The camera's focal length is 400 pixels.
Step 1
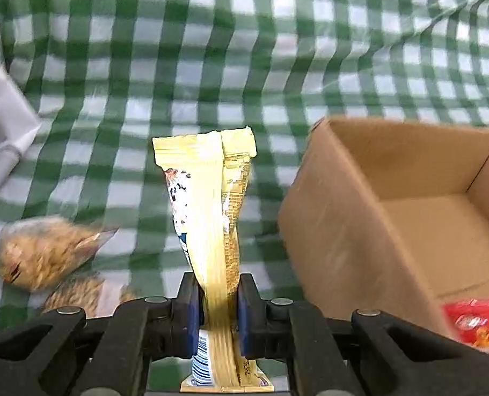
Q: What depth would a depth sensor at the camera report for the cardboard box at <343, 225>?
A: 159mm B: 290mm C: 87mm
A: B
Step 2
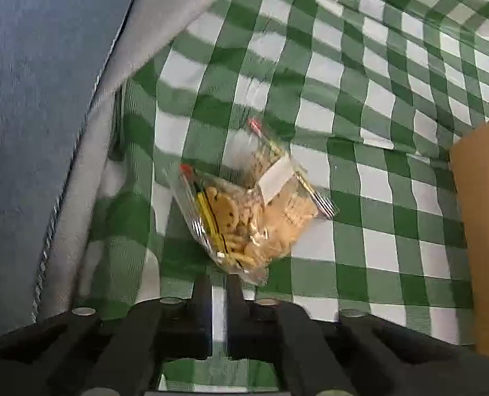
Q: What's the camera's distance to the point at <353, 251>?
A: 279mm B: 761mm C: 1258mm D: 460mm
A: A
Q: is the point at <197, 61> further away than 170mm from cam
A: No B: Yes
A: B
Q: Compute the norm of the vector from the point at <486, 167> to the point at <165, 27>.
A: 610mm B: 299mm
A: B
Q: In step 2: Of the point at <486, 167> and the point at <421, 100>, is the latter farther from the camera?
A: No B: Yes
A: B
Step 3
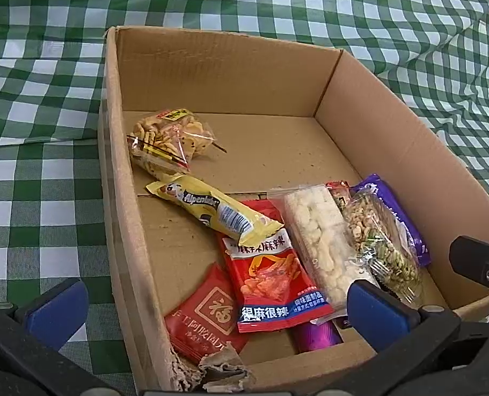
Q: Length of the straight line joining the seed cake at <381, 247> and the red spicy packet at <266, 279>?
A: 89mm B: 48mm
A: A
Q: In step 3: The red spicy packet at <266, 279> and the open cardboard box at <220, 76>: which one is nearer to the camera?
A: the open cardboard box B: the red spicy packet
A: B
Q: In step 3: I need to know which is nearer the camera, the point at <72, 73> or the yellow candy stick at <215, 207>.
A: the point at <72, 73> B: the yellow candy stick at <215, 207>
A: B
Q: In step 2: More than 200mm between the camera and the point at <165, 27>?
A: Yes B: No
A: A
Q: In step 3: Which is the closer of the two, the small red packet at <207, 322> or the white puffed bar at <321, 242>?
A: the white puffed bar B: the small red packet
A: B
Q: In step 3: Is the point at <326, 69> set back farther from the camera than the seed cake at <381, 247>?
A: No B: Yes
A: B
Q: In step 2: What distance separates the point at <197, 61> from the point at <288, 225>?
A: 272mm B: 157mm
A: B
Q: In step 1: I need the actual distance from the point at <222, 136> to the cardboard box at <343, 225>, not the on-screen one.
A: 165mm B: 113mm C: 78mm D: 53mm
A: A
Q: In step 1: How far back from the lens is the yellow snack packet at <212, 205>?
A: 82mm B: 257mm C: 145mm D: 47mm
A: C
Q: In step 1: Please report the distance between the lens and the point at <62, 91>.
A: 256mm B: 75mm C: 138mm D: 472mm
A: D
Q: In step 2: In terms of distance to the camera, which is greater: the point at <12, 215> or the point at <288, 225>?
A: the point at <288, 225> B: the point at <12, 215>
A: A
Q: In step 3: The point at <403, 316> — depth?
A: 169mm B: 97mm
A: B
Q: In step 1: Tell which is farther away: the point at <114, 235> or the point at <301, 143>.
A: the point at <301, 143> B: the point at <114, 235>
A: A
